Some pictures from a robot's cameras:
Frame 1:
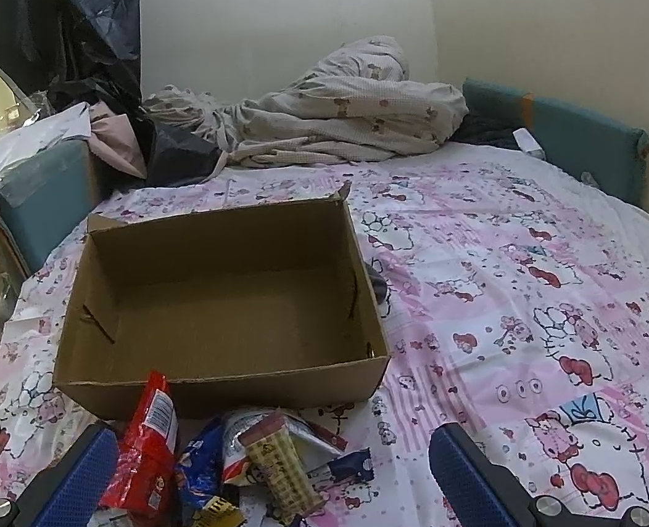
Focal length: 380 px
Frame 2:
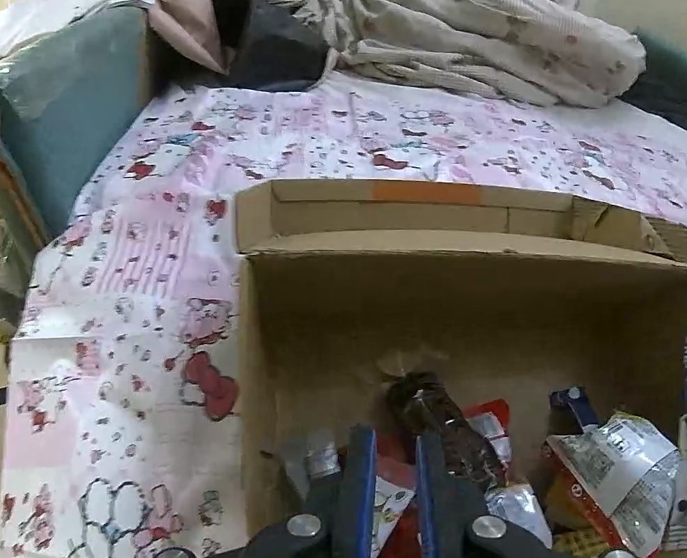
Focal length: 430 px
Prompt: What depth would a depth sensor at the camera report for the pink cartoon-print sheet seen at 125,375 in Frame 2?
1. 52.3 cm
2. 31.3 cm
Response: 2.

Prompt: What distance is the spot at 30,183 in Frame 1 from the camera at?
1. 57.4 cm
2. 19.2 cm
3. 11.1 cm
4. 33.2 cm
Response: 1.

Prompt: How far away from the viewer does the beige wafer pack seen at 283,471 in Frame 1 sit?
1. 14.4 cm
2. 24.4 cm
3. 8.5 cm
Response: 2.

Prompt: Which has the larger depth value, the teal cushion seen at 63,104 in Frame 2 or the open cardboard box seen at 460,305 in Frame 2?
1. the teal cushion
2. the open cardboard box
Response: 1.

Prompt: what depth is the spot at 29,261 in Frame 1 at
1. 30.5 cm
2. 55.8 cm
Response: 2.

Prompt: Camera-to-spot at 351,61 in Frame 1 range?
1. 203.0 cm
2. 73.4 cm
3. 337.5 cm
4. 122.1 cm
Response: 4.

